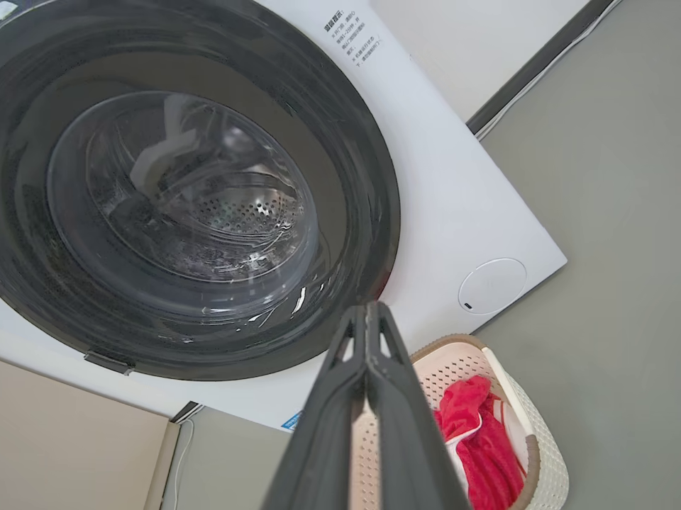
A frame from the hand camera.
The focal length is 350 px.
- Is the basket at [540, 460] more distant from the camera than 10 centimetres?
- Yep
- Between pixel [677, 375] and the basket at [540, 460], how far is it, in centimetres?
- 23.8 centimetres
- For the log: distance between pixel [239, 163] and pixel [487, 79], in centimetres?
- 88.4 centimetres
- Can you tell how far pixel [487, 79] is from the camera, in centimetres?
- 102.0 centimetres
